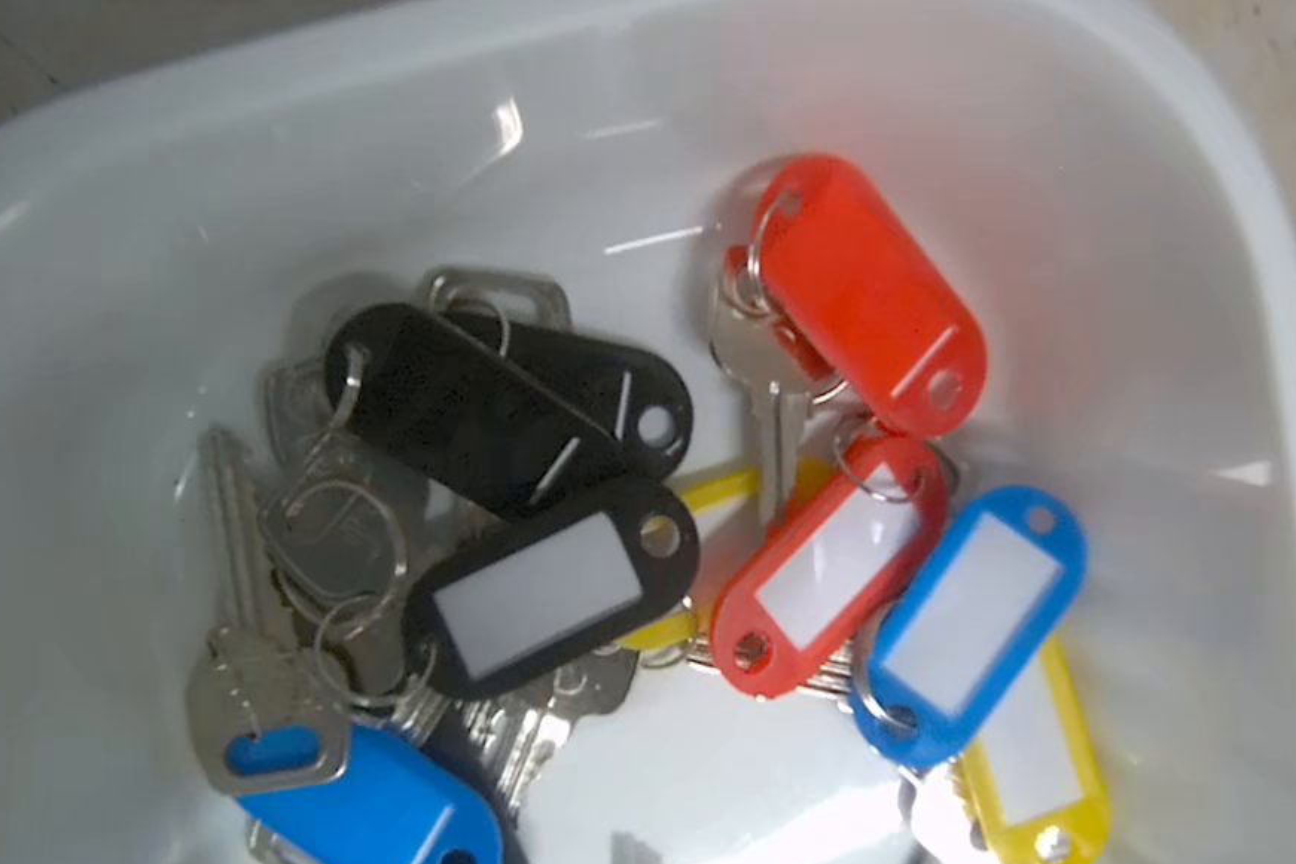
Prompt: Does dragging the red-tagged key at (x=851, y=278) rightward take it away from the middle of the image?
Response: Yes.

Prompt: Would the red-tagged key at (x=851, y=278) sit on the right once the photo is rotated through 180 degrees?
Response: No.

